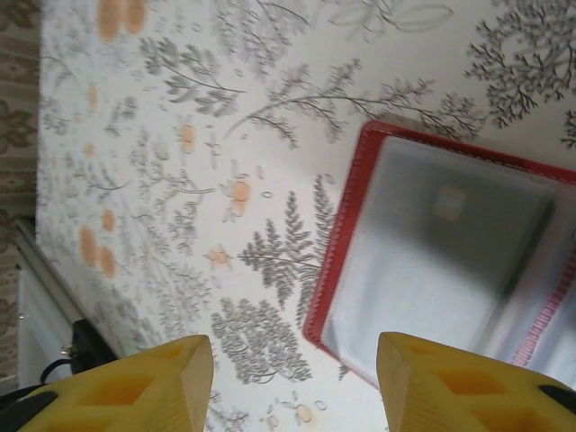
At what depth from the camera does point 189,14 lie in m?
0.208

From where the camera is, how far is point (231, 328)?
21.2 cm

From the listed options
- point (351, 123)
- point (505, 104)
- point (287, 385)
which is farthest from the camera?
point (287, 385)

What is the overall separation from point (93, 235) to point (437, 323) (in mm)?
308

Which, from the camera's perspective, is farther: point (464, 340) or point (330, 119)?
point (330, 119)

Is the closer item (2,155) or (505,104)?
(505,104)

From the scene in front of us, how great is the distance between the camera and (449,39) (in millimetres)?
122

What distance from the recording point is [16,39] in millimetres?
400

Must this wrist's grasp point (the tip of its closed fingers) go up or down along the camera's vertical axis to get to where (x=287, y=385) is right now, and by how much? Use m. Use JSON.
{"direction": "down", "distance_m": 0.055}

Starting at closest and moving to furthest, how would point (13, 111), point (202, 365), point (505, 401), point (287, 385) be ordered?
point (505, 401)
point (202, 365)
point (287, 385)
point (13, 111)

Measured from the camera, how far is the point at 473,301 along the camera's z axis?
0.402 ft

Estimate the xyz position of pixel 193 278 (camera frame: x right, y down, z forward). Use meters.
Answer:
(-0.064, 0.041, 0.231)

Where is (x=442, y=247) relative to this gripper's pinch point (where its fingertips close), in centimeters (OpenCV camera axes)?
(5.5, -2.4, 3.6)

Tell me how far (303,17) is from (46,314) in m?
0.459

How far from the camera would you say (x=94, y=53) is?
28.9 cm

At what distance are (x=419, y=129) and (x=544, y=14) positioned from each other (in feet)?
0.157

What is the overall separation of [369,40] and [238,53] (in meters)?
0.076

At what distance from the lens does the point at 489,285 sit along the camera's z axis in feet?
0.389

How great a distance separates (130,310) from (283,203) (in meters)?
0.195

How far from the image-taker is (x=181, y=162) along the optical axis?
22.7 centimetres

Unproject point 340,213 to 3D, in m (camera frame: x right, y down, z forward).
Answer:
(0.022, -0.001, 0.153)

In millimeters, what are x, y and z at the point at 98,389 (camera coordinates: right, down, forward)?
(-37, 33, 67)

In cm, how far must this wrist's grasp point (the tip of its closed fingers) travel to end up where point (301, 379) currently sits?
10.1

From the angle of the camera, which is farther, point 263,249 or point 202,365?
point 263,249

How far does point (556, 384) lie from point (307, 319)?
12.0cm

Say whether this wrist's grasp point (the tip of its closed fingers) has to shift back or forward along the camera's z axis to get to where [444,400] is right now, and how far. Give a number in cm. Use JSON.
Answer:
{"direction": "back", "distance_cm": 3.4}

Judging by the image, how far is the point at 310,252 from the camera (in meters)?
0.169
